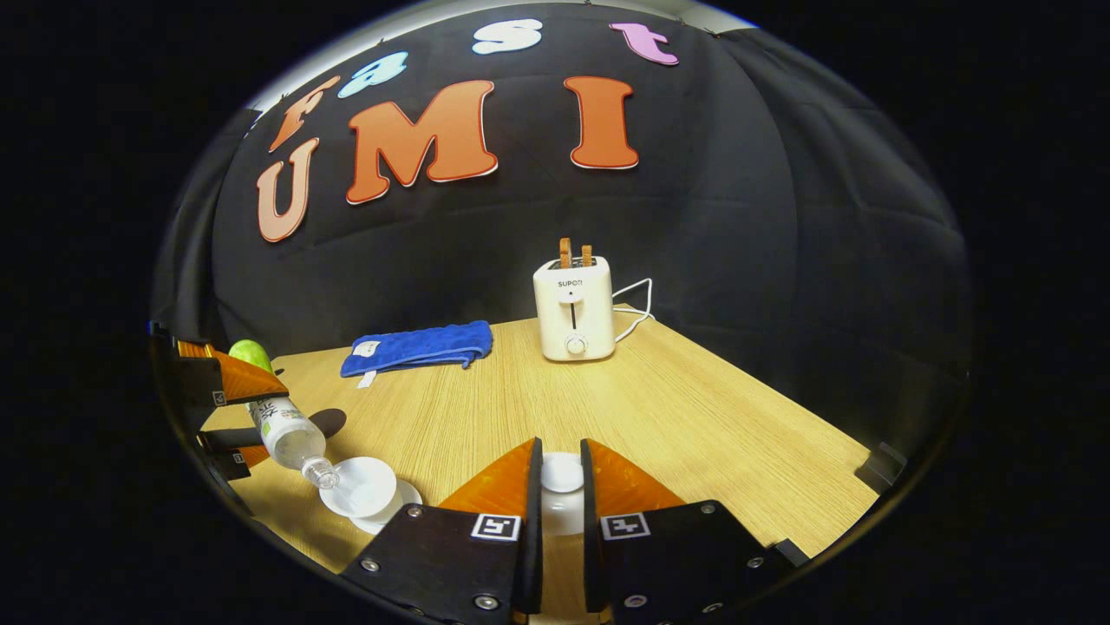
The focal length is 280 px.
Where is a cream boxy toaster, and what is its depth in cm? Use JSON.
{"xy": [572, 287], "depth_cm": 42.7}
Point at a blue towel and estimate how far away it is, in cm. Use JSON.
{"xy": [456, 344], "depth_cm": 55.7}
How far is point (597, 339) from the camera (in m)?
0.45
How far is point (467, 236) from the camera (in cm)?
60.8
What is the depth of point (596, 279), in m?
0.42
